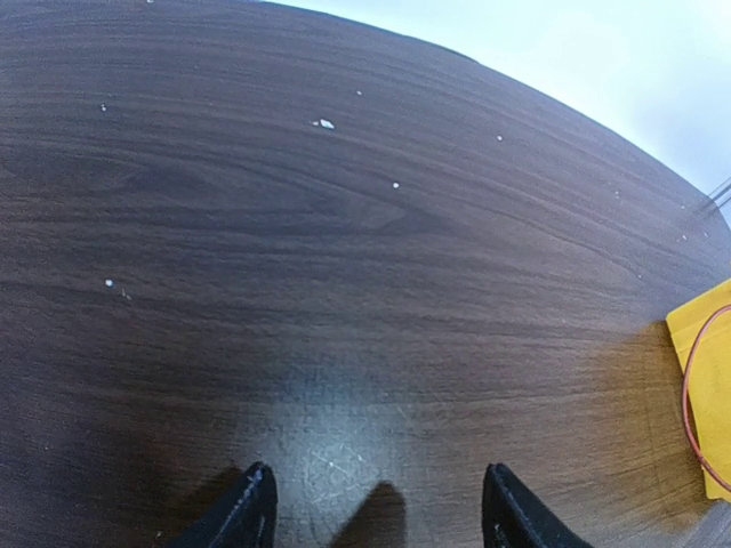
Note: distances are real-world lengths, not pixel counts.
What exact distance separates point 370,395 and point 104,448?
0.097 meters

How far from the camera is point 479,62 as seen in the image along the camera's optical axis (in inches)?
13.46

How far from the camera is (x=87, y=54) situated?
17.2cm

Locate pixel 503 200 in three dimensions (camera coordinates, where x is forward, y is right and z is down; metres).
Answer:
(0.227, 0.080, -0.053)

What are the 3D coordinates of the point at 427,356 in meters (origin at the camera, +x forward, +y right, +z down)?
(0.155, 0.021, 0.029)

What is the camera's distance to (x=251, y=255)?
149 mm

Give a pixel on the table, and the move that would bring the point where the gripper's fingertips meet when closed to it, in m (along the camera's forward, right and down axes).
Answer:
(377, 514), offset (0.024, 0.000, 0.027)

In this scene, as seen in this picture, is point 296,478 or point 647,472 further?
point 647,472

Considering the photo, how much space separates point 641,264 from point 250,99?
1.020ft

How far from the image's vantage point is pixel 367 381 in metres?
0.141

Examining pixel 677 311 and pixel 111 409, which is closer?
pixel 111 409

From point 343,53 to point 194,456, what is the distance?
277 mm

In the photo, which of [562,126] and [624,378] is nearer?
[624,378]

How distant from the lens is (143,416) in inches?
4.18

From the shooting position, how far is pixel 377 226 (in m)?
0.180

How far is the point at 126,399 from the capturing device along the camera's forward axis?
0.106 metres

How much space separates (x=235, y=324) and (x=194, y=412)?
1.40 inches

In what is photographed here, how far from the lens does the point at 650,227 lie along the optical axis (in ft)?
1.012
